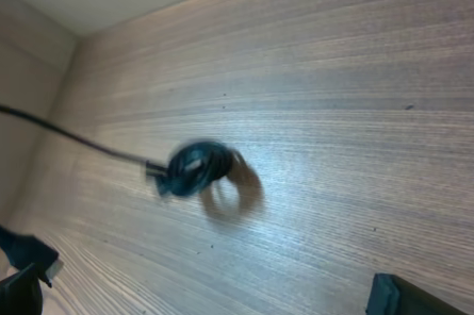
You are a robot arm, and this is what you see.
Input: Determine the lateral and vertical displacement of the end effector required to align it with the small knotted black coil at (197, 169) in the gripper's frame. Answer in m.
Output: You'd move 0.018 m to the left and 0.107 m down.
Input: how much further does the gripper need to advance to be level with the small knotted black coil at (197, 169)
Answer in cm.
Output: 30.0 cm ahead.
